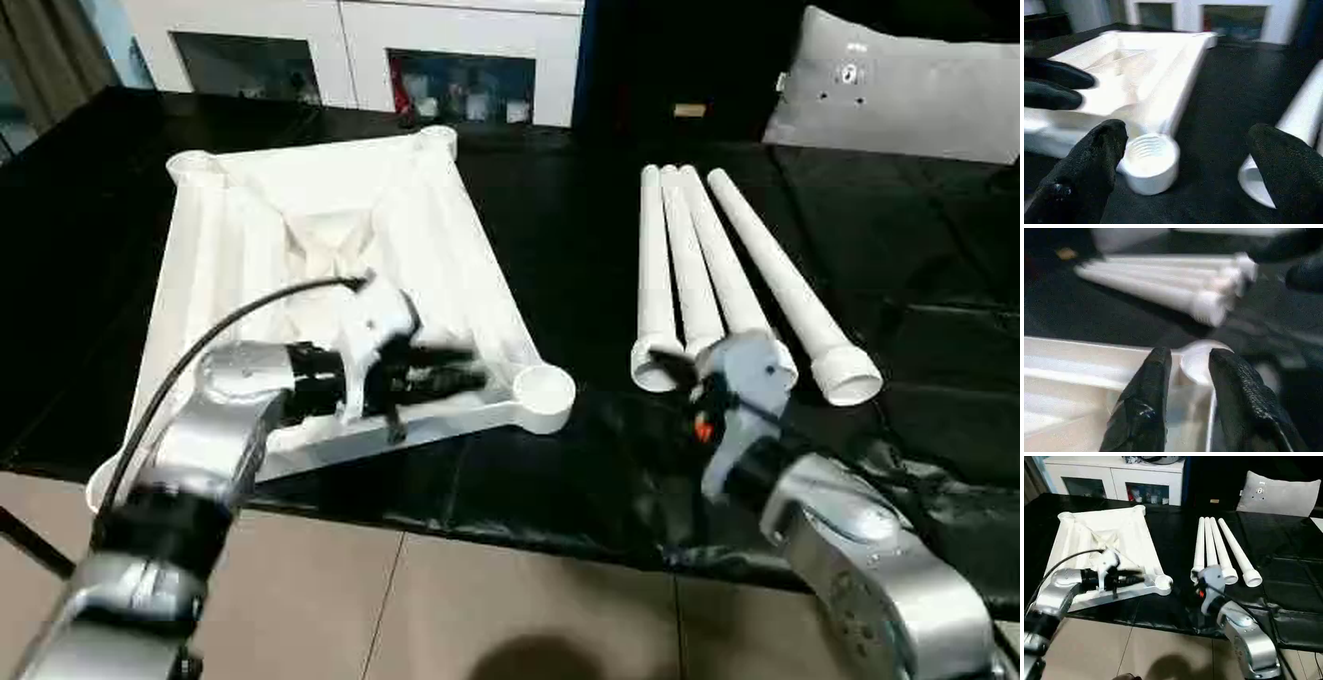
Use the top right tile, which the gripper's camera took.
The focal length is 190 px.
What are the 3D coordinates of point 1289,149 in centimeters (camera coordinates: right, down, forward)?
(4.4, 1.4, 6.9)

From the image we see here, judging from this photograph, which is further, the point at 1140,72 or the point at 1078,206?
the point at 1140,72

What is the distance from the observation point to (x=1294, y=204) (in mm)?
65

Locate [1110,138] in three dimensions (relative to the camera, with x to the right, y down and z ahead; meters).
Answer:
(-0.028, 0.011, 0.083)

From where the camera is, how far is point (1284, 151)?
7.0 cm

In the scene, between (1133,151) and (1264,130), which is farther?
(1133,151)

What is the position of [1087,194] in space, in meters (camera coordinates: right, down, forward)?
(-0.030, 0.028, 0.064)

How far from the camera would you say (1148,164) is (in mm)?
215

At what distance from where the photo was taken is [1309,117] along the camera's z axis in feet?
0.86

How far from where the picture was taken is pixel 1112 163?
0.08 m

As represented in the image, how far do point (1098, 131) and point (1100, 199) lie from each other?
2.7cm

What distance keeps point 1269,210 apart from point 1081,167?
8.20 inches

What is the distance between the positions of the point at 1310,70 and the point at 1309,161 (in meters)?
0.54

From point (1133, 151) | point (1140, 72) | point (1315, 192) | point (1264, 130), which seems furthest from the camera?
point (1140, 72)

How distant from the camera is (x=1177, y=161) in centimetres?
25.8

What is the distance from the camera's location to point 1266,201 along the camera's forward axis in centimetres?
20.4

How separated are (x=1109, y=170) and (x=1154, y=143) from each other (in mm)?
153

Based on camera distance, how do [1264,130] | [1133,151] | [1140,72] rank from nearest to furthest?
[1264,130] < [1133,151] < [1140,72]

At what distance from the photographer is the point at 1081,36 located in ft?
2.88

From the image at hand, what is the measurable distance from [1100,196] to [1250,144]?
0.236ft

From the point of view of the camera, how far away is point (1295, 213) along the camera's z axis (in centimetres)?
6.4

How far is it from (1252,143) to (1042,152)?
304 mm
